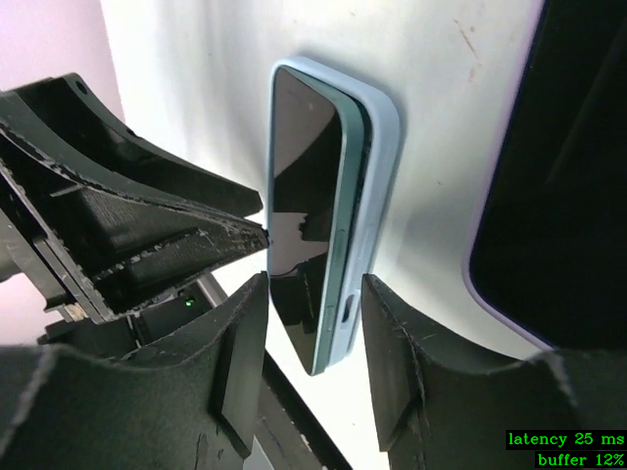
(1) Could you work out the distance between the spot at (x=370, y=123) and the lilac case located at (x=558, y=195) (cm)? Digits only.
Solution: 6.4
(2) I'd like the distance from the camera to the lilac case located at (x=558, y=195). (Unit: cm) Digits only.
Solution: 8.6
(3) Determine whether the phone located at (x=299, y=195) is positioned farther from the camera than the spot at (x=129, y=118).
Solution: nope
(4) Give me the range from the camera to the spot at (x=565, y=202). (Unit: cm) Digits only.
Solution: 8.5
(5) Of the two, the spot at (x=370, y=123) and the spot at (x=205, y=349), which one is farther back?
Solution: spot at (x=370, y=123)
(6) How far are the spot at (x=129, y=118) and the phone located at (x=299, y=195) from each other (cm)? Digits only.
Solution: 43.3
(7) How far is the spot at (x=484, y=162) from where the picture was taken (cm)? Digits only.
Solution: 11.1
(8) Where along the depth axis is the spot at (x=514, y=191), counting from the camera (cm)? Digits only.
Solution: 9.4
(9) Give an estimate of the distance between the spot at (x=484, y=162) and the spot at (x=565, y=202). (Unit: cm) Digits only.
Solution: 3.0
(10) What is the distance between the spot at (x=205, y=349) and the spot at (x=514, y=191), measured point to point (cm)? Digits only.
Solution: 8.1
